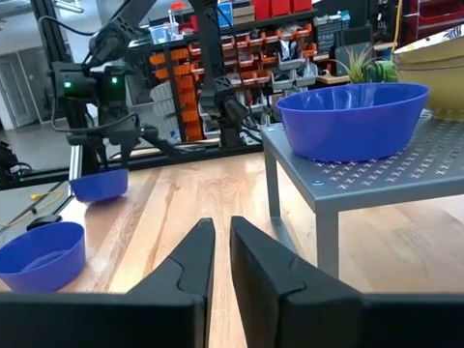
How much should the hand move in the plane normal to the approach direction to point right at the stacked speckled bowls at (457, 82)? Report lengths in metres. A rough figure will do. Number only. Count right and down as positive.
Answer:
(0.22, -0.04)
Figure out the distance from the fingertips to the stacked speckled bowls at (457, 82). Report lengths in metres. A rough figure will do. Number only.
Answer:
0.29
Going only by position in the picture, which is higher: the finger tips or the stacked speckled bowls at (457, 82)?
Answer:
the stacked speckled bowls at (457, 82)
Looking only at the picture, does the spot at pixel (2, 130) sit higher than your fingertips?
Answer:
yes
